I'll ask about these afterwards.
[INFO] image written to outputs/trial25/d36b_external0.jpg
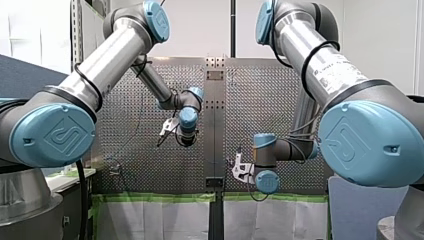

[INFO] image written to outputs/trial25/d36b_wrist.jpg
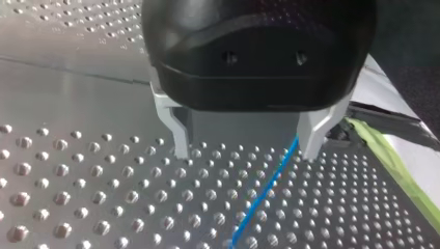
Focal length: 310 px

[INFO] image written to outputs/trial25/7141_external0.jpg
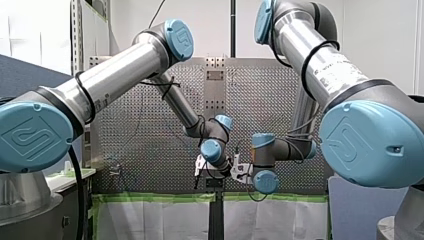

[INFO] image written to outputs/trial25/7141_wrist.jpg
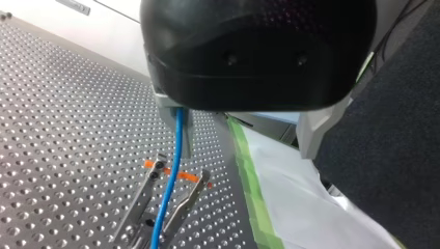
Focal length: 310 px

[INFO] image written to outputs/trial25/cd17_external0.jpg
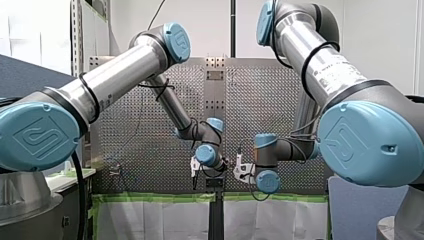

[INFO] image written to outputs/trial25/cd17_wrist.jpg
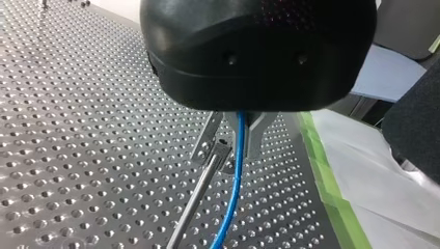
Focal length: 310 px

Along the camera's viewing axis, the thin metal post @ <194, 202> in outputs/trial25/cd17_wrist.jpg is 22.2 centimetres out.
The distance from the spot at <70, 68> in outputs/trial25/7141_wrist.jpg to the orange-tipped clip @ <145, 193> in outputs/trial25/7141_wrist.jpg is 52.9 centimetres.
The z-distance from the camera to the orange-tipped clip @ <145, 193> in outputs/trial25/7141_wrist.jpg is 17.0 centimetres.
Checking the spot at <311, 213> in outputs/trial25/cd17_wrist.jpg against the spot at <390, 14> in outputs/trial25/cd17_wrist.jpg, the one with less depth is the spot at <311, 213> in outputs/trial25/cd17_wrist.jpg.
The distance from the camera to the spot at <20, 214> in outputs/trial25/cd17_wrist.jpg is 23.9 centimetres.
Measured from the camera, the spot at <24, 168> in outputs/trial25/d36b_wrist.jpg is 18.1 centimetres away.
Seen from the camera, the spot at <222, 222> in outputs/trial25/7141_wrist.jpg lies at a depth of 43.4 centimetres.
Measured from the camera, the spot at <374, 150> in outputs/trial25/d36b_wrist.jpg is 43.2 centimetres away.
